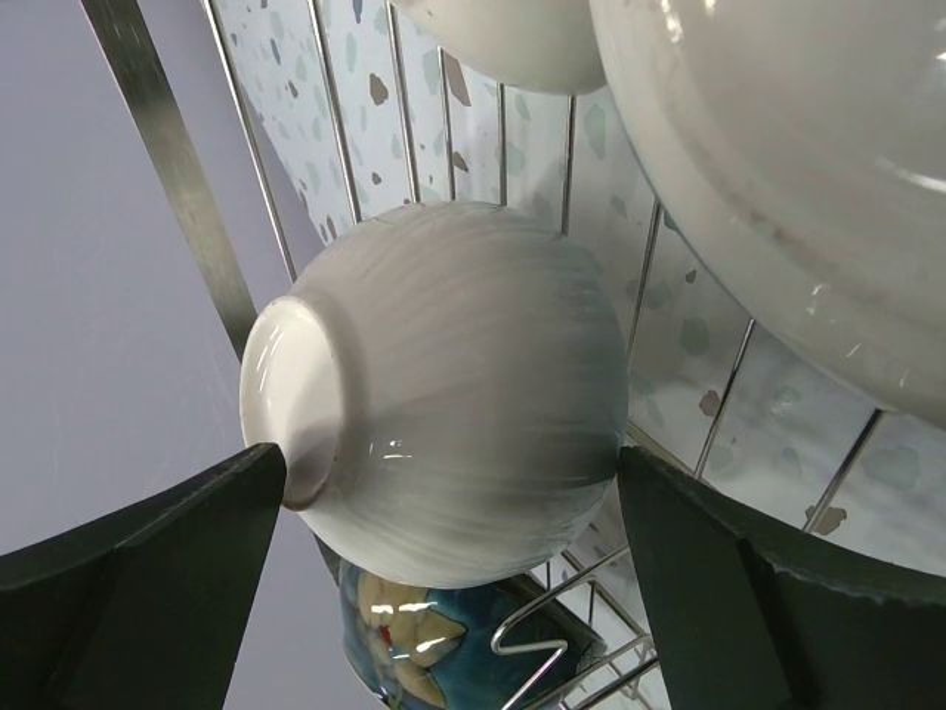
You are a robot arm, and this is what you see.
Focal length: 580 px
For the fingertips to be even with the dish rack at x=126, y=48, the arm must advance 4 in.
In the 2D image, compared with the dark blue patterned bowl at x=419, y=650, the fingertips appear higher.
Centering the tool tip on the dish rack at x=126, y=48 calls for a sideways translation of 4 in left.
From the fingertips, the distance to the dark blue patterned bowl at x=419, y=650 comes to 4 in.
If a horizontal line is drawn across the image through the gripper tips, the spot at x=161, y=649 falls below it.
